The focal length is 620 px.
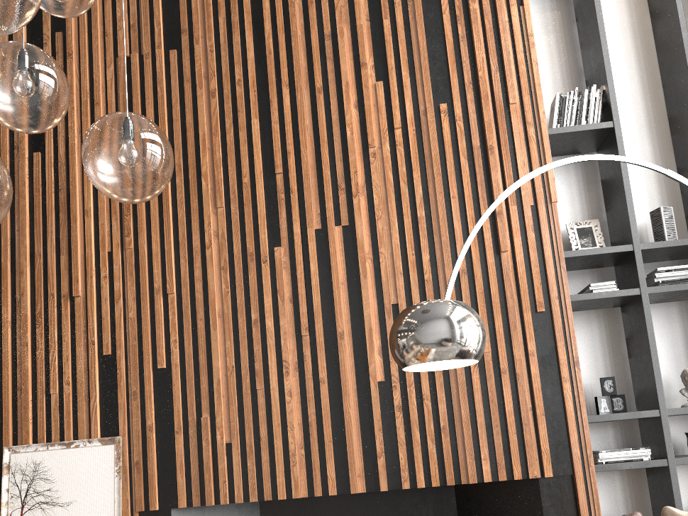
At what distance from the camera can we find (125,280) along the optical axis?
389 cm

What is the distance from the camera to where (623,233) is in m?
4.03

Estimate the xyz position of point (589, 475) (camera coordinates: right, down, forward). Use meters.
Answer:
(1.39, 1.21, 3.35)

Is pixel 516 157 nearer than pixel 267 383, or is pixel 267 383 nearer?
pixel 267 383

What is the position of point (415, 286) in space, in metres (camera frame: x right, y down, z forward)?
(0.43, 0.17, 3.73)

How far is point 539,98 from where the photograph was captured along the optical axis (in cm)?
404

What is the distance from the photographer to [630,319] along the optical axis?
156 inches

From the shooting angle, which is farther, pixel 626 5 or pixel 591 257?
pixel 626 5

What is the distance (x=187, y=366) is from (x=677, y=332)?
315 cm

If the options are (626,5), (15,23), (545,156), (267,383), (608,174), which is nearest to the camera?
(15,23)

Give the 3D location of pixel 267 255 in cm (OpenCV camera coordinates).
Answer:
(-47, -1, 385)

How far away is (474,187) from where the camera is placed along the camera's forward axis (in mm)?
3922

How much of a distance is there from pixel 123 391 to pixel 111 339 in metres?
0.34

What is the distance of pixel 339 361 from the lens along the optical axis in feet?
12.0

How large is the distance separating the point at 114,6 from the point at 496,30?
2.52 metres

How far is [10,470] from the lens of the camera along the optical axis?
3.53m

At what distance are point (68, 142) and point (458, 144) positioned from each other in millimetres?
2501

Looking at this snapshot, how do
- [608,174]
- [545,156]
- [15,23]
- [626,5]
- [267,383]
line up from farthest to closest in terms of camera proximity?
1. [626,5]
2. [608,174]
3. [545,156]
4. [267,383]
5. [15,23]

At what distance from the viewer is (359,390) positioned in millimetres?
3589

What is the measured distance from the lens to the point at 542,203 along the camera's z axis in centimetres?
384

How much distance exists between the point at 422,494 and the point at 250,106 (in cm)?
272

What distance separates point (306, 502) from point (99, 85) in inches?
119

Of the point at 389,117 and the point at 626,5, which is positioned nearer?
the point at 389,117
